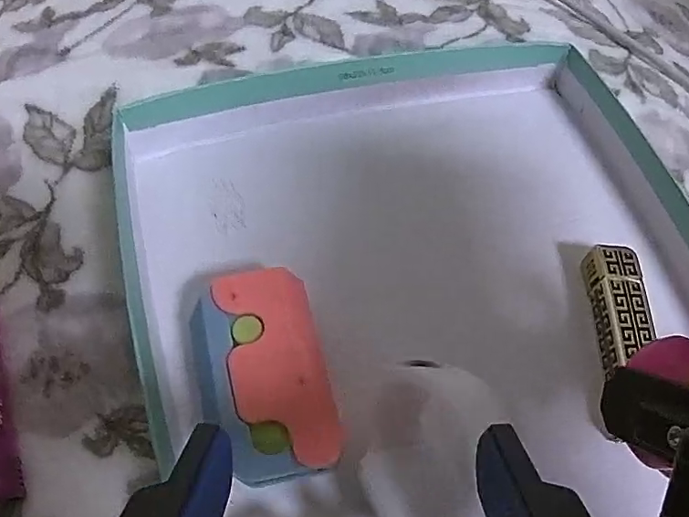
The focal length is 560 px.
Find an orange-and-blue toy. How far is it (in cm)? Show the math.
Location: (263, 381)
Edge pixels: (201, 392), (324, 358)
Apparent span = √((324 − 201)² + (392 − 358)²) = 128 px
Actual span ≈ 4.1 cm
Depth = focal length × actual span ÷ apparent span = 560 × 4.1 ÷ 128 = 17.9 cm
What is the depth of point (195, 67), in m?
0.264
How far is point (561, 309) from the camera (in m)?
0.217
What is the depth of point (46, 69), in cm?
26.1
